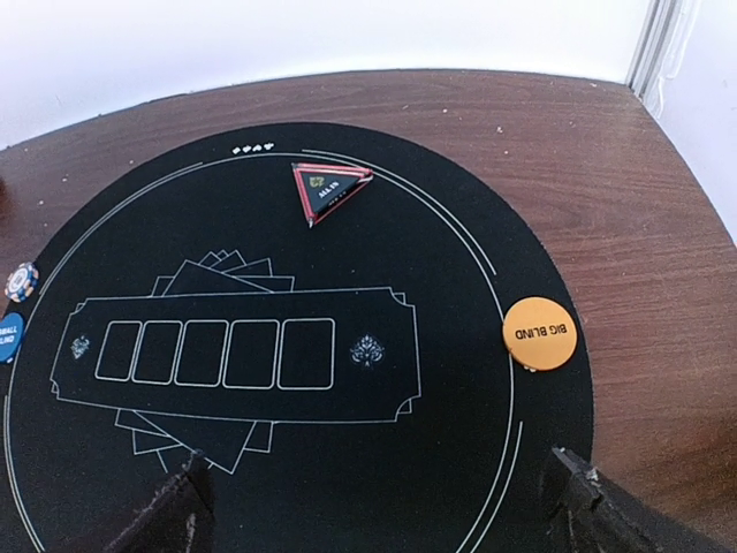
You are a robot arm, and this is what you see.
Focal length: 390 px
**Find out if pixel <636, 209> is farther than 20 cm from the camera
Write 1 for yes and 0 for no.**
1

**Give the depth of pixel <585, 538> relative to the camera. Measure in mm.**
Roughly 71 mm.

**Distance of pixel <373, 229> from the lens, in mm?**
Roughly 279 mm.

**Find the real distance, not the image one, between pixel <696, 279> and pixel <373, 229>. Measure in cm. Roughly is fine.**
Roughly 26 cm.

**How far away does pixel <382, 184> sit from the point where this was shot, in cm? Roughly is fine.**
Roughly 31 cm.

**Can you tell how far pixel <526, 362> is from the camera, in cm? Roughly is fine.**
Roughly 21 cm.

